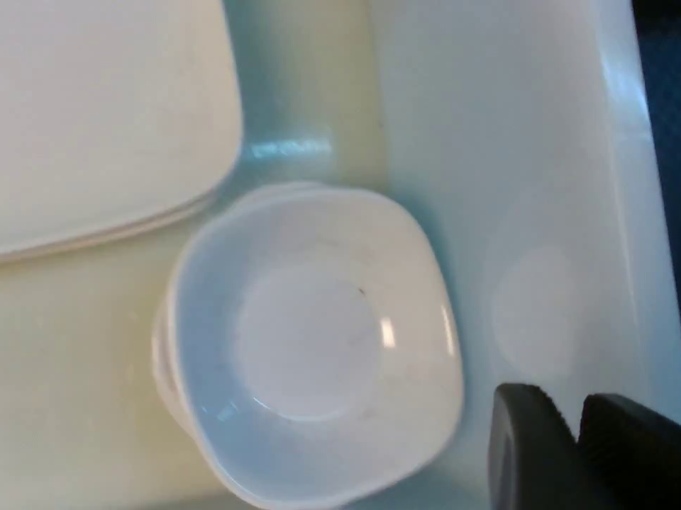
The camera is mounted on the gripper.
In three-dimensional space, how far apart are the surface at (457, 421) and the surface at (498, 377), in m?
0.027 m
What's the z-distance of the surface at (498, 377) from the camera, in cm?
28.2 cm
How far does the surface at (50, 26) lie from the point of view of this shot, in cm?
28.0 cm
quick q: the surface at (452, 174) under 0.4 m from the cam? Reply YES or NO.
YES
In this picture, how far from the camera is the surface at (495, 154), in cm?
26.5 cm
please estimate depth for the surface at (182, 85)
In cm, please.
29.1 cm
